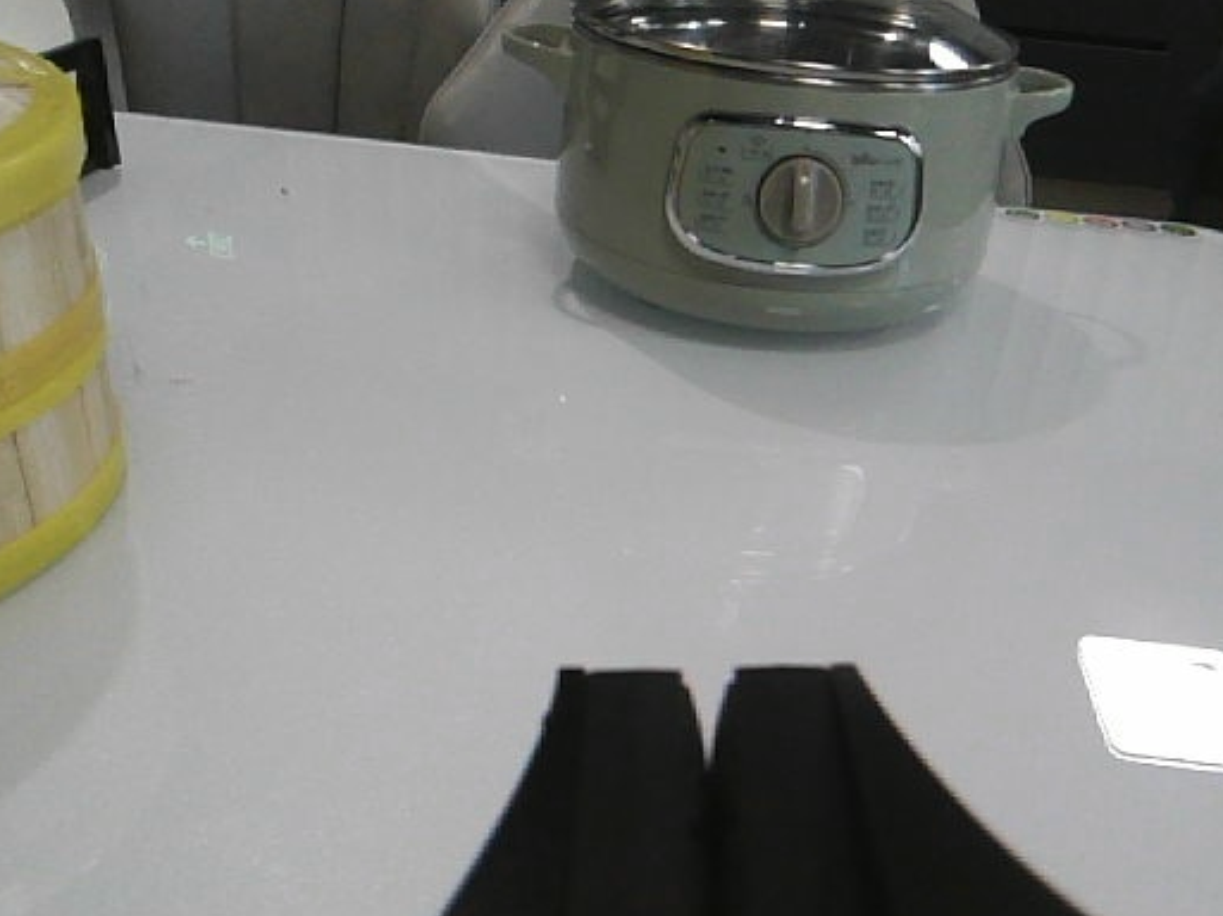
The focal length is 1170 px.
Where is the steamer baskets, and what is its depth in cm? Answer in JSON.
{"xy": [13, 347], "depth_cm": 36.6}
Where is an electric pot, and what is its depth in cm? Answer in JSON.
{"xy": [775, 165], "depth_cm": 54.4}
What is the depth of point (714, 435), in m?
0.522
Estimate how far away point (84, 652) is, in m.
0.364
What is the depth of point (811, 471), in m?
0.502
